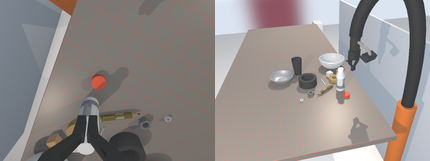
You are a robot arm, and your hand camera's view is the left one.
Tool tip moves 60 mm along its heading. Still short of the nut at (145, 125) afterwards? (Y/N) Y
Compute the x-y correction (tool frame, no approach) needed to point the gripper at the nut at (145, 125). 158 mm to the right / 167 mm down
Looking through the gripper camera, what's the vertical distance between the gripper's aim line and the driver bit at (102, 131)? 194 mm down
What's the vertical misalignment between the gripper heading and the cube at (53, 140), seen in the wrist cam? 209 mm down
